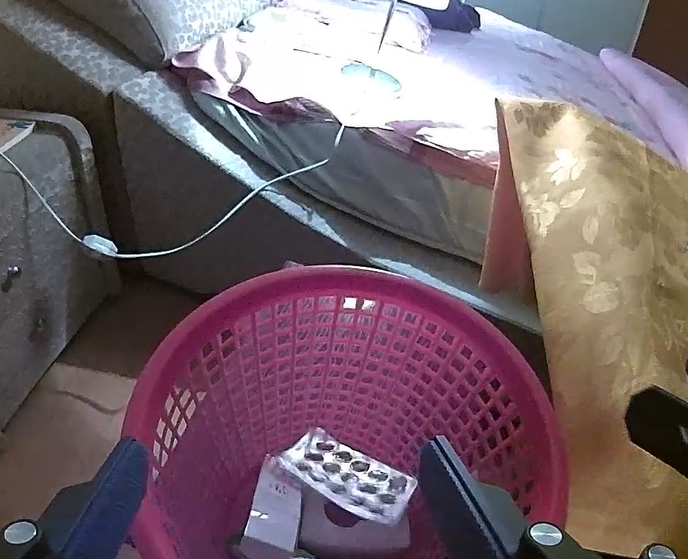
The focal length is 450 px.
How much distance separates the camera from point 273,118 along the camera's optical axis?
2.203 ft

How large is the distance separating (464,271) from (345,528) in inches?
20.20

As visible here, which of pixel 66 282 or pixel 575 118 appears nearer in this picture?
pixel 575 118

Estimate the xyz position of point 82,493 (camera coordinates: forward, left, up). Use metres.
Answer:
(0.073, 0.053, -0.044)

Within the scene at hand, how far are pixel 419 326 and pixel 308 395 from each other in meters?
0.090

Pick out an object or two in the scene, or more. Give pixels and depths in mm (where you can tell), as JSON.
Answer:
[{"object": "pink mesh basket", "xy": [461, 357]}, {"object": "small white box", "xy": [273, 513], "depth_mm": 240}, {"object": "gold-clothed table", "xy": [613, 256], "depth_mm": 233}, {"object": "silver blister pack", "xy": [349, 484], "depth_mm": 290}]

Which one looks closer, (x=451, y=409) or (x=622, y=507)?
(x=622, y=507)

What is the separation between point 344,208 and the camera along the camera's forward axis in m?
0.719

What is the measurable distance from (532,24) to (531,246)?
3.508 m

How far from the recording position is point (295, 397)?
0.943 ft

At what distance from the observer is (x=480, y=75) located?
908 mm

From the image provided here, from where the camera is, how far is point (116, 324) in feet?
2.744

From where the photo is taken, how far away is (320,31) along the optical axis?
88.0 centimetres

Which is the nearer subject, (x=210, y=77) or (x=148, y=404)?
(x=148, y=404)

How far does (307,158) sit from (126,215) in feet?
1.201

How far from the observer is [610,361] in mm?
188

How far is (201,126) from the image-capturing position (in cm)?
67.1

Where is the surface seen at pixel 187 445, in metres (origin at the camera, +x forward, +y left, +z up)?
(0.212, 0.081, -0.087)
